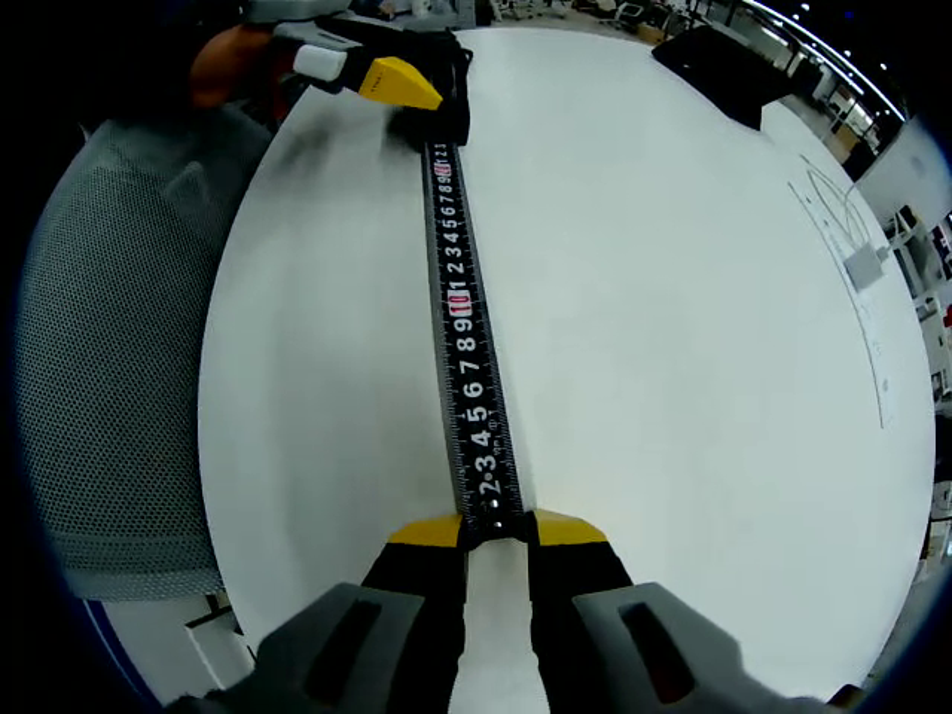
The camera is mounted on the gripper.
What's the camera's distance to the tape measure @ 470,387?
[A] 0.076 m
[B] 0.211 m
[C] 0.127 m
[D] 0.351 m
C
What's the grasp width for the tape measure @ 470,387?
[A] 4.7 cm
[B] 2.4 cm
B
